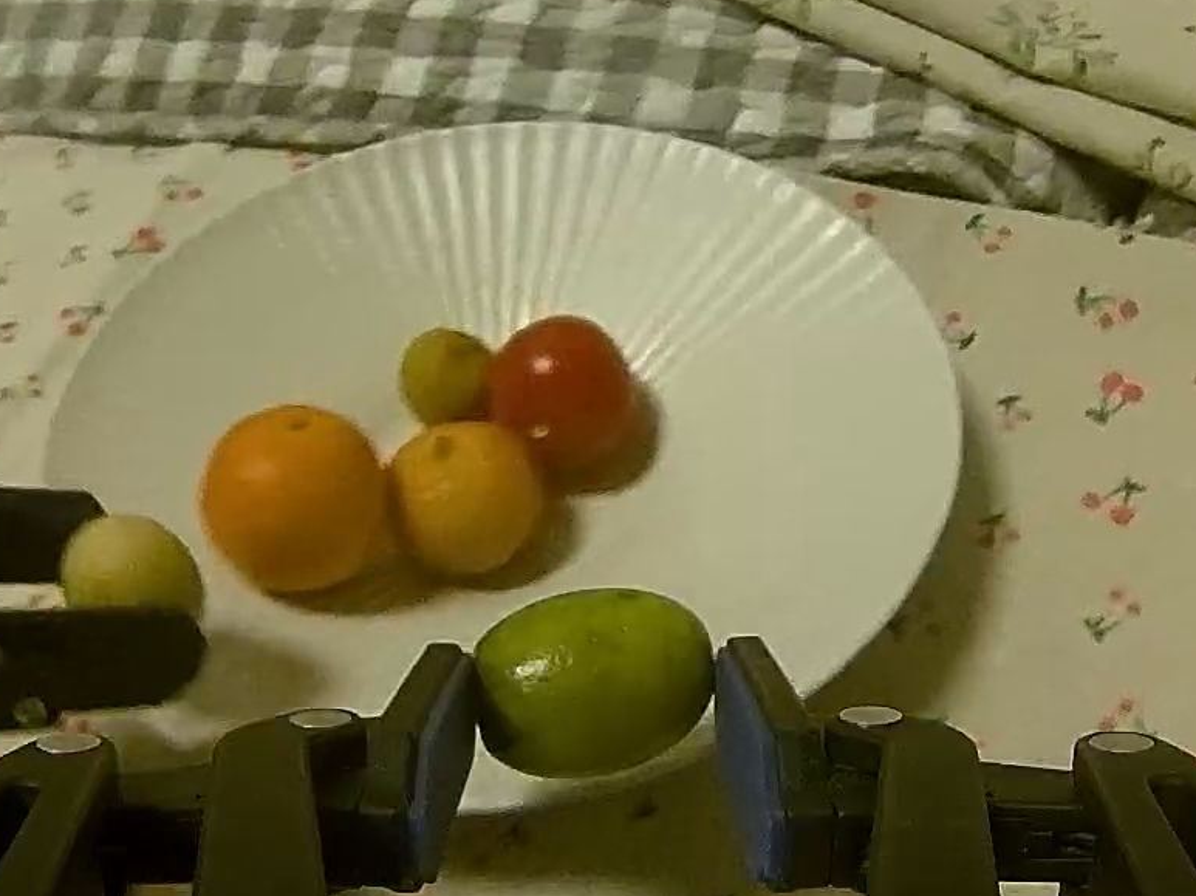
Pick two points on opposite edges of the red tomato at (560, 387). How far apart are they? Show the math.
Physical span ≈ 3.6 cm
Edges: (507, 341), (625, 442)
Apparent span = sqrt((625 - 507)^2 + (442 - 341)^2) = 155 px
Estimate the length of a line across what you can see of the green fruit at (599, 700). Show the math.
Physical span ≈ 2.2 cm
Edges: (586, 590), (608, 774)
Apparent span = sqrt((608 - 586)^2 + (774 - 590)^2) = 185 px
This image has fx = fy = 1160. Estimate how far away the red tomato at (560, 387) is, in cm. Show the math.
Depth = focal length * physical span / apparent span = 1160 * 3.6 / 155 = 26.9 cm
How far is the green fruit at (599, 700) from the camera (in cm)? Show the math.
Depth = focal length * physical span / apparent span = 1160 * 2.2 / 185 = 13.8 cm
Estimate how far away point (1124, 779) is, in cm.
8.1
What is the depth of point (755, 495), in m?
0.259
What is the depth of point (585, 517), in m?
0.274
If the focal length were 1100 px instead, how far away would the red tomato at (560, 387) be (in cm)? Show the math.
Depth = focal length * physical span / apparent span = 1100 * 3.6 / 155 = 25.5 cm
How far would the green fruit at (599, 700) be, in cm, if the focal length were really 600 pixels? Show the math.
Depth = focal length * physical span / apparent span = 600 * 2.2 / 185 = 7.1 cm
